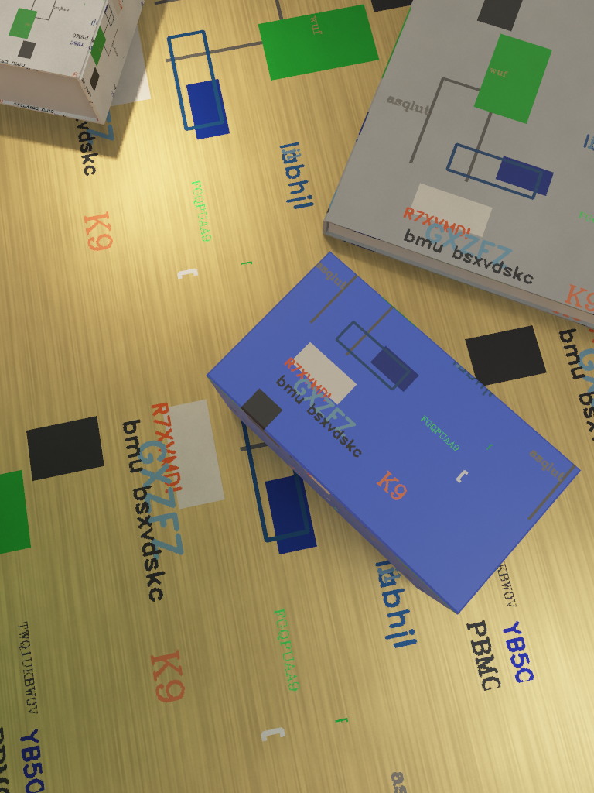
> What's the camera's distance to the spot at (285, 23)?
A: 66.8 centimetres B: 33.9 centimetres
B
> what depth is the spot at (588, 272) at
A: 29.1 centimetres B: 20.4 centimetres
A
> Please tell me the depth of the box at (392, 432) as seen from the camera.
A: 12.8 centimetres B: 21.5 centimetres
B
> Which is the more distant of the spot at (455, 73) and the spot at (455, 430)?
A: the spot at (455, 430) B: the spot at (455, 73)
B
